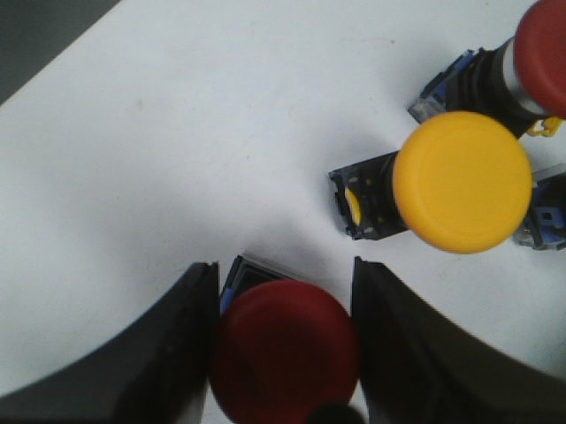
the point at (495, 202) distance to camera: 4.6in
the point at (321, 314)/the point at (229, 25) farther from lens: The point at (229, 25)
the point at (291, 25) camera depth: 7.5in
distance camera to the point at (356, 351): 4.4in
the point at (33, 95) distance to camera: 6.9in
